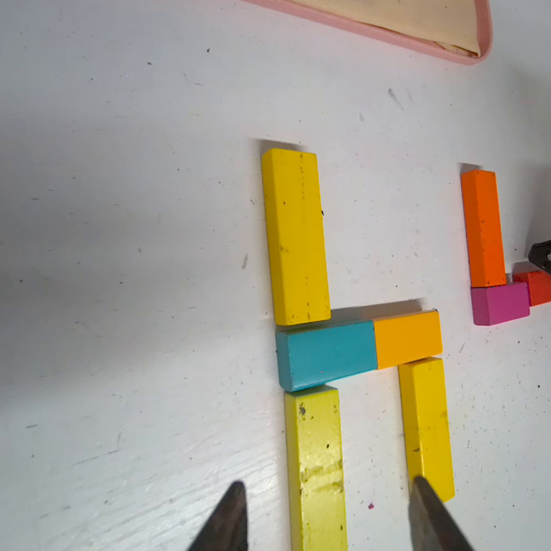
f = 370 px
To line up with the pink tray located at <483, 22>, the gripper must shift right.
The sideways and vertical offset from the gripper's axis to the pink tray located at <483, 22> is 13.6 cm to the right and 13.5 cm up.
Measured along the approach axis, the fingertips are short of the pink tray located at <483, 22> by 31.2 cm.
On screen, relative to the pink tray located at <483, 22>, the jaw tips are lower.
